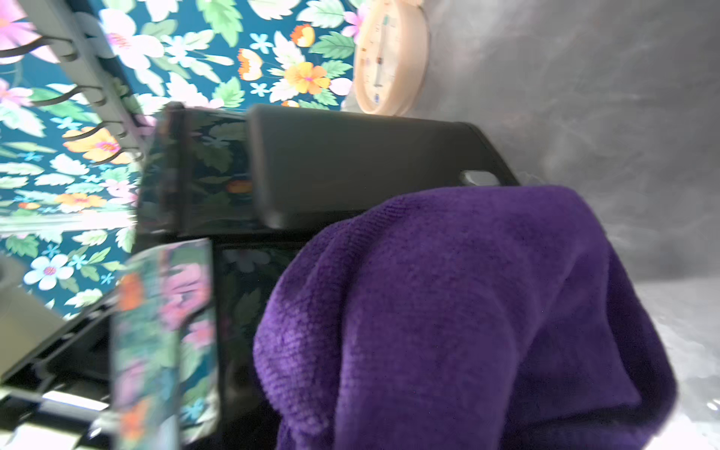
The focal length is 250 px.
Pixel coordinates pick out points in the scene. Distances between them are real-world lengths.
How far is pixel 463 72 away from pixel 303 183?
203 mm

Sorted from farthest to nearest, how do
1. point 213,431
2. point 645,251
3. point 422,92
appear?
point 422,92 > point 645,251 > point 213,431

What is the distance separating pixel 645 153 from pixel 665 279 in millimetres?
64

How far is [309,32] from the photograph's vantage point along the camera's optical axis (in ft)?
1.353

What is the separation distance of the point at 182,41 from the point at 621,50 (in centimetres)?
52.9

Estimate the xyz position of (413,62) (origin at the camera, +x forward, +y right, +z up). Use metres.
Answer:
(0.282, 0.047, 0.163)

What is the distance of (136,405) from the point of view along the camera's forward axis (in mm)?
84

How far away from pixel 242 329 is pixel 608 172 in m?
0.213

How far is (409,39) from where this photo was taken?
0.275 metres

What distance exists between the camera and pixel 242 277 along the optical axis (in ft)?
0.364

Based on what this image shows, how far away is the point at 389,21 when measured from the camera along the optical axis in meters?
0.301

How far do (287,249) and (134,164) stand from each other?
734 millimetres

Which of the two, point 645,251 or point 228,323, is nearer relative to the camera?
point 228,323

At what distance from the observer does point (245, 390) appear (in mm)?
97

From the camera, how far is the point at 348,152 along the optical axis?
0.160m

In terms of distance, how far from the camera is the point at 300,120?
16.2 centimetres

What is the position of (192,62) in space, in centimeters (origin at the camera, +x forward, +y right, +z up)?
(42.2, -30.1, 24.5)

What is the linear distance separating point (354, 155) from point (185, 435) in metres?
0.140

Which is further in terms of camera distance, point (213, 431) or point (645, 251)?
point (645, 251)

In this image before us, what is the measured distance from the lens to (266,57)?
43.9cm

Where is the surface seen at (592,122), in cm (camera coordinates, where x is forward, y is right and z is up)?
(15.8, 13.8, 5.6)

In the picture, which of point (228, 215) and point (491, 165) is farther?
point (491, 165)

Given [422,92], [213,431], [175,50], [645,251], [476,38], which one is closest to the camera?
[213,431]
